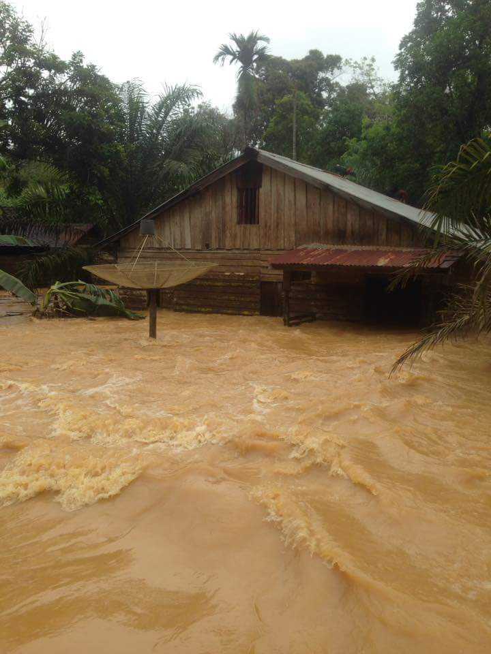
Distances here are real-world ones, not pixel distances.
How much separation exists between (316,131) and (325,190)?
1976 cm

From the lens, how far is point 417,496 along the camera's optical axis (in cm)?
376

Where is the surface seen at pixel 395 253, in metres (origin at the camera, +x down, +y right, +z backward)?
(-1.52, 3.09, -10.80)

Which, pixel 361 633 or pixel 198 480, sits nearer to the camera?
pixel 361 633

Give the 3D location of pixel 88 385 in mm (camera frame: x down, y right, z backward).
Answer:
(749, -2010, -6746)

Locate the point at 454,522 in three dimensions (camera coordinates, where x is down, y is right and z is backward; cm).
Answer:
(127, 136, -341)

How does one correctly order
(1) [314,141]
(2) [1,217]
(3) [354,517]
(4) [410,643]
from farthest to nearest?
(1) [314,141] > (2) [1,217] > (3) [354,517] > (4) [410,643]

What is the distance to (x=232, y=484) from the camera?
12.8 ft

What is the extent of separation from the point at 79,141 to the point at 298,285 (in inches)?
445

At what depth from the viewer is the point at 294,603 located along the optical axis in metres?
2.63

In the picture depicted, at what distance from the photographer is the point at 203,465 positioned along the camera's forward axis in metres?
4.15

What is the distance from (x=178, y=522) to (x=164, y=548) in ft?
0.97

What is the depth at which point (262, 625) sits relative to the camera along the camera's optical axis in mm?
2477

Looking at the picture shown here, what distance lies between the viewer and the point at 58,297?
44.0 ft

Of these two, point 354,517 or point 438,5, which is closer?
point 354,517

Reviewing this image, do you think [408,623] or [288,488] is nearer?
[408,623]

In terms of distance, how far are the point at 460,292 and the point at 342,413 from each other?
6.01 meters

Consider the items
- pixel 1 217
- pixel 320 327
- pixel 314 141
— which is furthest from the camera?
pixel 314 141

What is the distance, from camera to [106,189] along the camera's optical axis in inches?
819

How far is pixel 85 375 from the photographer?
7258 millimetres

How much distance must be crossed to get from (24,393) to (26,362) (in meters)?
1.80

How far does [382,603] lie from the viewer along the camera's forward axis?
8.55 ft

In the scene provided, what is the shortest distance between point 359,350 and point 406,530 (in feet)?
19.2
